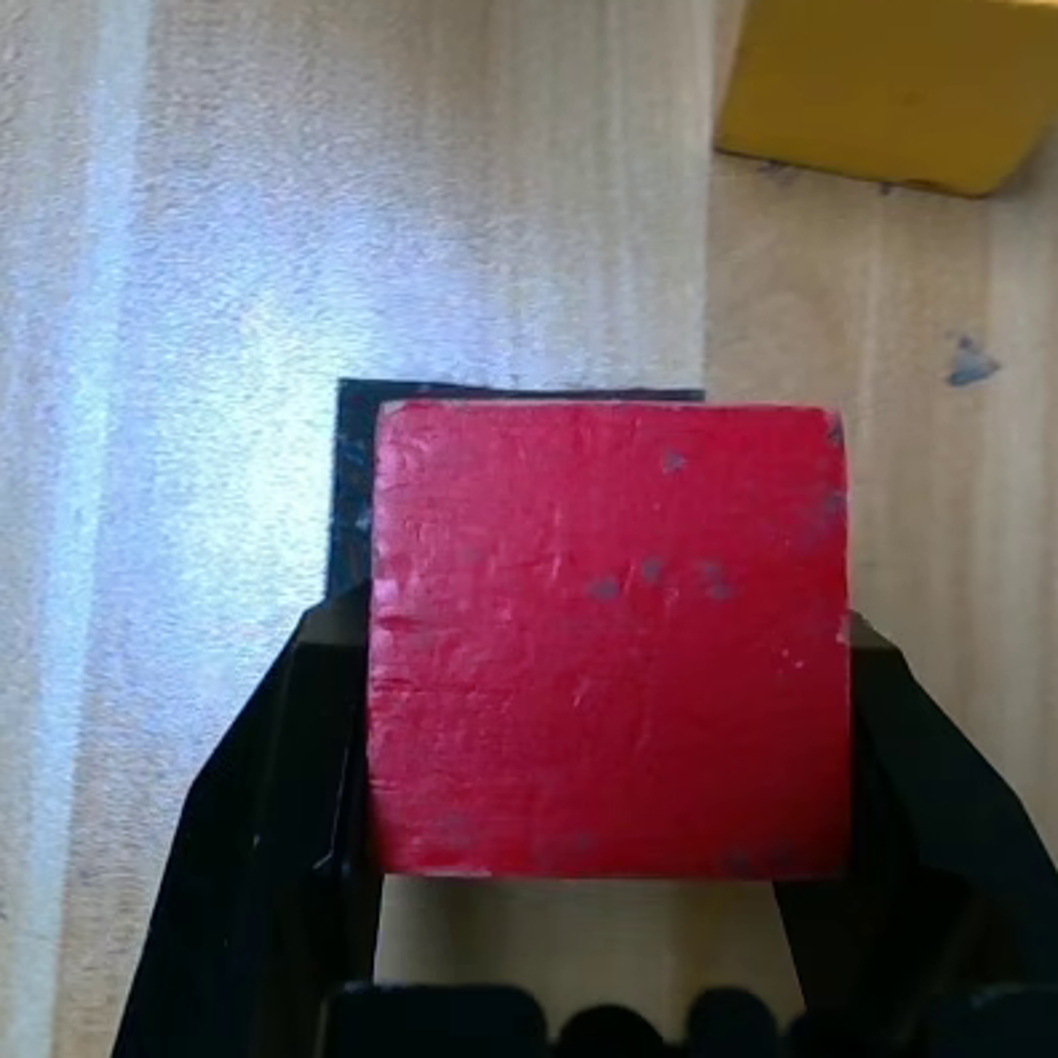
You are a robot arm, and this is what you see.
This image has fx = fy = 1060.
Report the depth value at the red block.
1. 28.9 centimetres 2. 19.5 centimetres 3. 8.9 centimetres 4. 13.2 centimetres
3. 8.9 centimetres
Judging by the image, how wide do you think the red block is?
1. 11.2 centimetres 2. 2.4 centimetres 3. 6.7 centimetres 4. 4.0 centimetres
4. 4.0 centimetres
